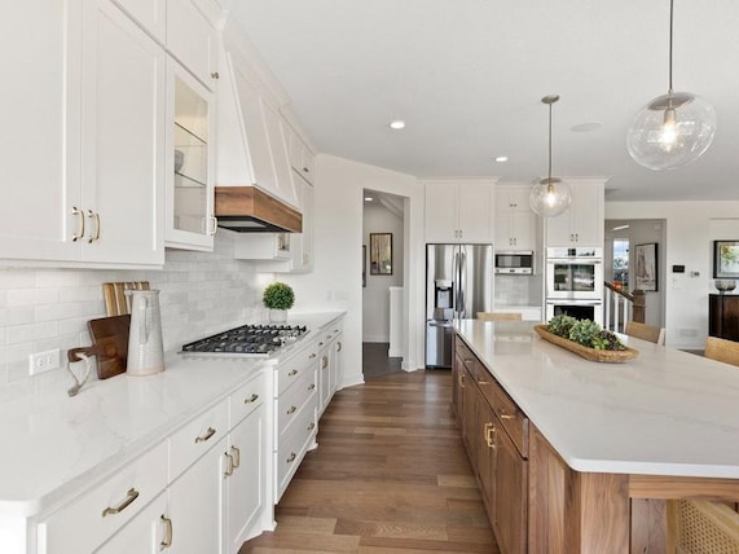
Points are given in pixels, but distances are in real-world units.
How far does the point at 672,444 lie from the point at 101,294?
212 centimetres

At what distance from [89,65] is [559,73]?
2.57 m

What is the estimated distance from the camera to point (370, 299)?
7059 millimetres

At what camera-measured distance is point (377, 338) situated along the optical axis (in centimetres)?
710

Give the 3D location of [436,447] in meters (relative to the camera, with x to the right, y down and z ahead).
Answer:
(0.51, 1.29, 2.90)

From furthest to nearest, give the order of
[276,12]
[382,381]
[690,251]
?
[690,251] > [382,381] > [276,12]

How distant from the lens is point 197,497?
4.43 feet

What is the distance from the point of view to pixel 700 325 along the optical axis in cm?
674

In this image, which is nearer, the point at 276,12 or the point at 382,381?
the point at 276,12

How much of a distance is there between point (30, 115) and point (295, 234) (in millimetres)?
2607

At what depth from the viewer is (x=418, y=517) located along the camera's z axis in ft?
6.88

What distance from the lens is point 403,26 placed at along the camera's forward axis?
204 cm

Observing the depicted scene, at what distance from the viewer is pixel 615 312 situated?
632cm

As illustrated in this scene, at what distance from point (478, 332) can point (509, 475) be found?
146 cm

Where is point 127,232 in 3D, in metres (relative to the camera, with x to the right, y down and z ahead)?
(-0.85, -0.16, 1.37)

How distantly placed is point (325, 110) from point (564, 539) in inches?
123

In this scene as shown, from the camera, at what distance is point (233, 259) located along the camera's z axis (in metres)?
2.99

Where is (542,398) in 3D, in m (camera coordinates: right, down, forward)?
(0.63, 0.44, 1.38)

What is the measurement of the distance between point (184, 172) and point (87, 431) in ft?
3.77

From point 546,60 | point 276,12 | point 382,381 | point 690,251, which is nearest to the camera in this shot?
point 276,12

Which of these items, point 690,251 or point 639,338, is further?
point 690,251

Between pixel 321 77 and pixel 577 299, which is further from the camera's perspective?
pixel 577 299

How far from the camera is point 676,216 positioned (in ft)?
22.3
